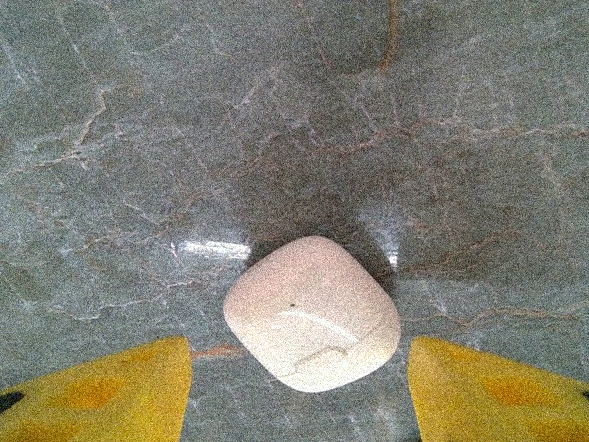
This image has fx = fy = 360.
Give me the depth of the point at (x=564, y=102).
About 3.2 inches
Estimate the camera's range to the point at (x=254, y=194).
About 4.2 inches
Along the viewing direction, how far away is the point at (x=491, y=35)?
About 3.1 inches
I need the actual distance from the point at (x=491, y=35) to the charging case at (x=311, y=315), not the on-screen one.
About 3.1 inches
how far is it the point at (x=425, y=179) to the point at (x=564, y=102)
About 1.4 inches
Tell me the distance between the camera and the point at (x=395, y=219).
About 4.0 inches
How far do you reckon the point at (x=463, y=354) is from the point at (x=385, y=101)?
About 2.4 inches
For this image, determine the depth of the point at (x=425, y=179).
About 3.7 inches
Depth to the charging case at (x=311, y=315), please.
About 3.7 inches
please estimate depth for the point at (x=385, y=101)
About 3.5 inches
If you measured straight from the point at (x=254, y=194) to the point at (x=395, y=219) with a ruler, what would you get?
About 1.6 inches
